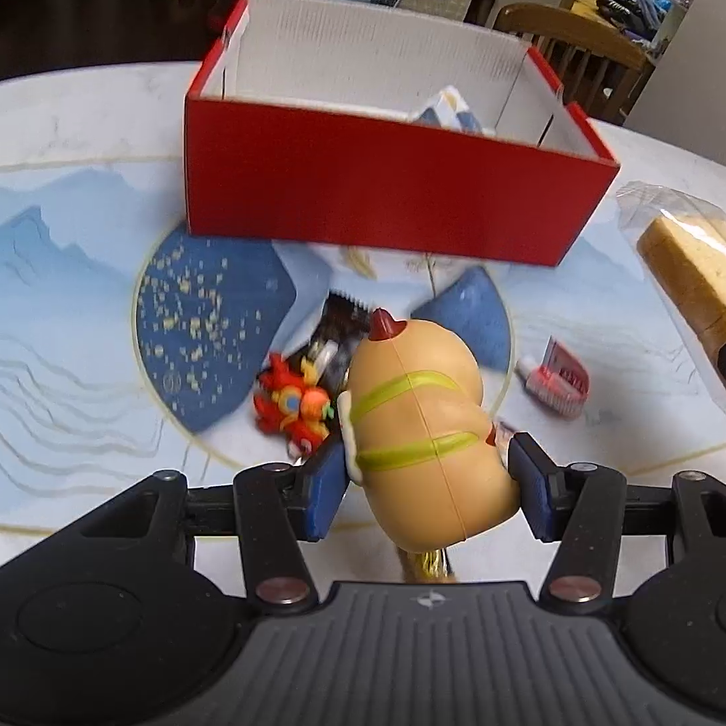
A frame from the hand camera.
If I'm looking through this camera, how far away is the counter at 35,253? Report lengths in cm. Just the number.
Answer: 26
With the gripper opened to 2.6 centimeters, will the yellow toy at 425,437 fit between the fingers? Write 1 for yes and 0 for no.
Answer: 0
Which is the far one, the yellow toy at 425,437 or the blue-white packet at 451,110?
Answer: blue-white packet
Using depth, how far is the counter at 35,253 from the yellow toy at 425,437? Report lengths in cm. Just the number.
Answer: 31
